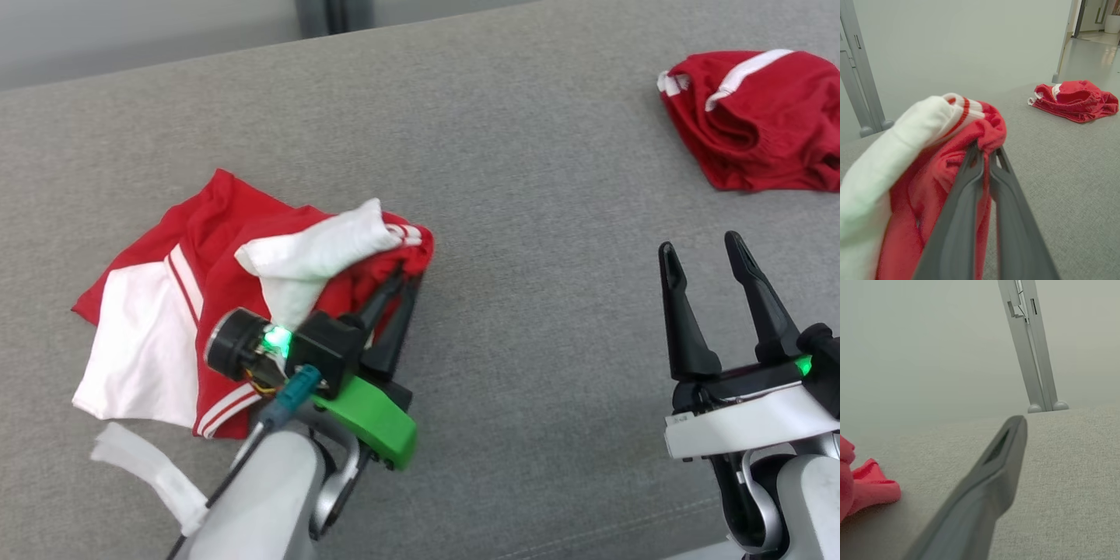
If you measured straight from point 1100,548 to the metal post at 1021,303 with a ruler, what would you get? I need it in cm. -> It's about 57.0 cm.
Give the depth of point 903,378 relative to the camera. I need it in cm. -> It's 87.7 cm away.
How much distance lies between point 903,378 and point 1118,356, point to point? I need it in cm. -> About 55.6 cm.
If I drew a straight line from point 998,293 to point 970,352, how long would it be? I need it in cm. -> They're about 16.2 cm apart.
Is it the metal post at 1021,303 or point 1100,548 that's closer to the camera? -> Going with point 1100,548.
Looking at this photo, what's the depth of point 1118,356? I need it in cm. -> It's 64.5 cm away.
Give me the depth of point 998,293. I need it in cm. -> Depth: 67.5 cm.
